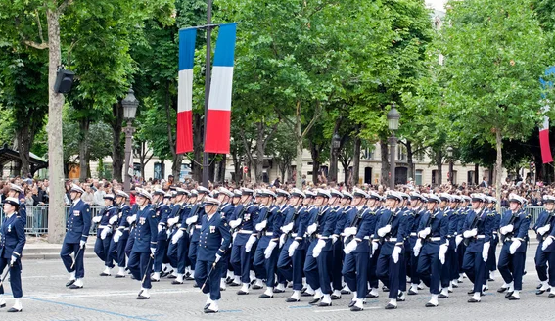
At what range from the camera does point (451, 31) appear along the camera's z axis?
129 feet

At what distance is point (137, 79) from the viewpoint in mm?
44474

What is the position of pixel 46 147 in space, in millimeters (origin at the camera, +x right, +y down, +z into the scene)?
(-18807, -1076, 79604)

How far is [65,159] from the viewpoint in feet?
259

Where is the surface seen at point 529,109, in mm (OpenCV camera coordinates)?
(9550, -1951, 37201)

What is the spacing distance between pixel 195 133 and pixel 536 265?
97.5ft

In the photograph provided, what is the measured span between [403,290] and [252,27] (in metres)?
19.6

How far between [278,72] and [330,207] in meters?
18.3

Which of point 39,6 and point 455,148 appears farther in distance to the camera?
point 455,148

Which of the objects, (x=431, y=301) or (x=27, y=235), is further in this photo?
(x=27, y=235)

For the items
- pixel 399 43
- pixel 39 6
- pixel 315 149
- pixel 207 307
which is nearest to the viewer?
pixel 207 307

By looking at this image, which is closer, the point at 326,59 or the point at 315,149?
the point at 326,59

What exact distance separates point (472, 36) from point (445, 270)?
66.1 ft

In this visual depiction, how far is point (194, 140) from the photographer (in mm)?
47358

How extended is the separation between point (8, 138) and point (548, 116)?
164ft

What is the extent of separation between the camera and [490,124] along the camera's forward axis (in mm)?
37851

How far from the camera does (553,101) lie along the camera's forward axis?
39333 mm

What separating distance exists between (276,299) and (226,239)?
2.44 m

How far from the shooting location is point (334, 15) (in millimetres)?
36356

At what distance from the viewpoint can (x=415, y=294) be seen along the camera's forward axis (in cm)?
1915

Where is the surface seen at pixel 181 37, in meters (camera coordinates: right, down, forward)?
(-2.71, -3.47, 27.63)

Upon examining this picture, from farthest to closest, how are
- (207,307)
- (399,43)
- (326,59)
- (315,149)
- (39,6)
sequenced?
1. (315,149)
2. (399,43)
3. (326,59)
4. (39,6)
5. (207,307)

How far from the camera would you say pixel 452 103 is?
1487 inches
